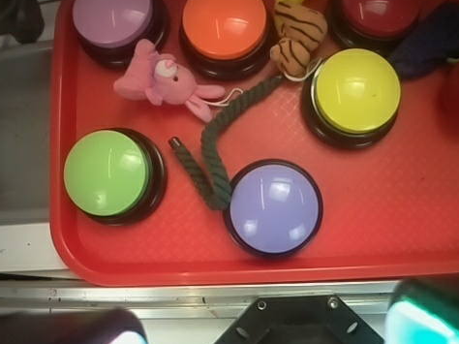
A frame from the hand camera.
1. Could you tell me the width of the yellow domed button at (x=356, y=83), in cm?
roughly 7.2 centimetres
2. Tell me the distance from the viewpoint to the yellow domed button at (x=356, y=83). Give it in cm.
26.1 centimetres from the camera.
